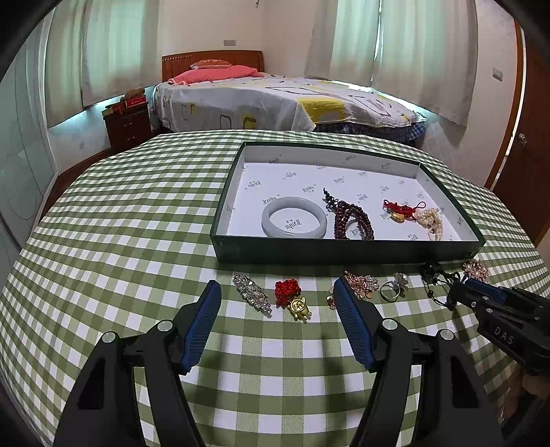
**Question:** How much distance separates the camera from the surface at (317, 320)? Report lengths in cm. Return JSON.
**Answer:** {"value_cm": 15.1}

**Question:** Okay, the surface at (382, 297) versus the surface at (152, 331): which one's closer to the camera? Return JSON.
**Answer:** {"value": "surface at (152, 331)"}

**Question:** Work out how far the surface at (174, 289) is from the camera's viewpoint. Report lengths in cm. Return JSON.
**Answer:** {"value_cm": 16.1}

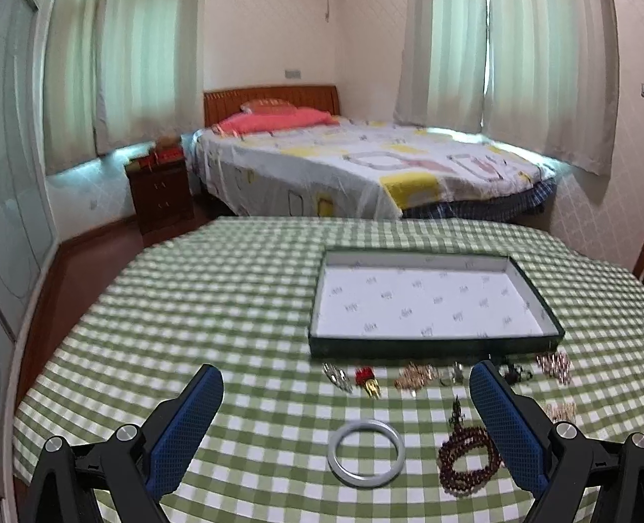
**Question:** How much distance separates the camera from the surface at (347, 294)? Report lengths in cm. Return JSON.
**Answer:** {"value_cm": 44.9}

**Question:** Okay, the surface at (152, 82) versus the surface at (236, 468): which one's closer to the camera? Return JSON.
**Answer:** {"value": "surface at (236, 468)"}

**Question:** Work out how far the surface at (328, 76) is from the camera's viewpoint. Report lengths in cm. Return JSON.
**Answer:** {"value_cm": 274.1}

